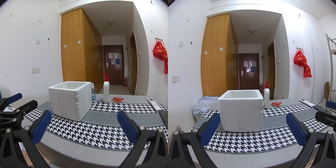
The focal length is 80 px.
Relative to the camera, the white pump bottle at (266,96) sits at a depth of 54.7 centimeters.
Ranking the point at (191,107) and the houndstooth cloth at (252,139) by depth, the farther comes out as the point at (191,107).
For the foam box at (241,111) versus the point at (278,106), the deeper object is the point at (278,106).
